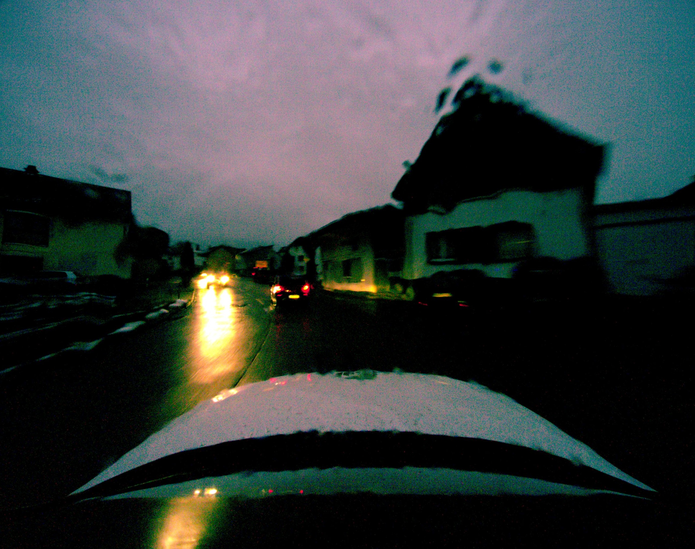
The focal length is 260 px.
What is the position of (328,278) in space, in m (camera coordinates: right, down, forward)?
(-2.07, 0.44, 22.67)

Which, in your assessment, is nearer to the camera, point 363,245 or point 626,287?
point 626,287

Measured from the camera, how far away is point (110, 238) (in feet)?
67.9

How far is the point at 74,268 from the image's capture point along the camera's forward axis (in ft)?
63.4

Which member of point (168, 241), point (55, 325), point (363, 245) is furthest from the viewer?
point (168, 241)

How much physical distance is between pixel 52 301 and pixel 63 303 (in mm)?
250

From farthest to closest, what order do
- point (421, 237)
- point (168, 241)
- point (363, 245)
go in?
point (168, 241)
point (363, 245)
point (421, 237)

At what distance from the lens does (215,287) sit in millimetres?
25239

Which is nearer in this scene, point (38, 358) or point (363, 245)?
point (38, 358)

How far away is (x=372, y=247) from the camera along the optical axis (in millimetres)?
15918

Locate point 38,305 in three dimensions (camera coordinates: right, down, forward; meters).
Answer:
(-8.12, 0.84, 6.73)

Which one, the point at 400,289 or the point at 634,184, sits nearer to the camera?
the point at 634,184

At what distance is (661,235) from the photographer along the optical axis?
7850 mm

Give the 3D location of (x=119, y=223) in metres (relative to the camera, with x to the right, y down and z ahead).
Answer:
(-18.90, -3.92, 21.11)

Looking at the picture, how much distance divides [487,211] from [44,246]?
28.3m

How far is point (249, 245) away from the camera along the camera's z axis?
4498cm

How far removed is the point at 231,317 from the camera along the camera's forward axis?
941 centimetres

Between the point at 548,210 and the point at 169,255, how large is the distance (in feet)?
113

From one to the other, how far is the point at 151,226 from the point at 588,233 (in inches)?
1710

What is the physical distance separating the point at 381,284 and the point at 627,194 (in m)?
10.8

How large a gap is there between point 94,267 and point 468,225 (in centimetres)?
2650

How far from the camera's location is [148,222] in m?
34.2

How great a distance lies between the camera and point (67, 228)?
19077 mm
